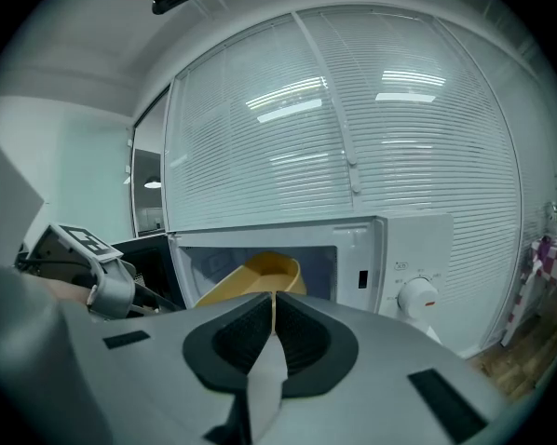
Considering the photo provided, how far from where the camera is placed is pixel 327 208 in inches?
19.75

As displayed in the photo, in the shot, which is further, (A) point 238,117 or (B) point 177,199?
(B) point 177,199

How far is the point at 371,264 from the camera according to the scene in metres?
0.141

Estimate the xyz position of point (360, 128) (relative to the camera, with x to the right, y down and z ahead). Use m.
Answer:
(0.301, -0.344, 0.422)

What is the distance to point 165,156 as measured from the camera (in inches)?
31.22

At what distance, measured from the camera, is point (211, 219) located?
698 mm

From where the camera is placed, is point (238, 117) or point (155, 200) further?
point (155, 200)

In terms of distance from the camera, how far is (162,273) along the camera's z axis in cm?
21.3

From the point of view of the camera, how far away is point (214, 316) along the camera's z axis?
2.52 inches

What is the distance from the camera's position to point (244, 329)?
0.229 feet

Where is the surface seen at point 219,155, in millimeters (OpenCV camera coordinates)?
(-302, -348, 649)

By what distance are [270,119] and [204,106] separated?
0.521 m

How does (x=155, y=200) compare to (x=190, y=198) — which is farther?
(x=155, y=200)

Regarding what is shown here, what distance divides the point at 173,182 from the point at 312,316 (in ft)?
3.476

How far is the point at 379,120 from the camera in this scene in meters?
0.392

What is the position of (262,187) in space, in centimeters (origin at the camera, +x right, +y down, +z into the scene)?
(-6.9, -14.9, 58.5)

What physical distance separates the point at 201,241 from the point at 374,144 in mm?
601

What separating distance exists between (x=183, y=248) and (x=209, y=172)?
56.2 centimetres

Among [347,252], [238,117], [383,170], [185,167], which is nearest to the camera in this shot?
[347,252]

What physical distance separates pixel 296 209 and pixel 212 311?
498 millimetres

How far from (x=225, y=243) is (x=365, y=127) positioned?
594mm

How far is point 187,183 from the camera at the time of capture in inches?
29.13

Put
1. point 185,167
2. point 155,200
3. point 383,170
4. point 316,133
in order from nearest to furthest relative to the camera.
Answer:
1. point 383,170
2. point 316,133
3. point 185,167
4. point 155,200
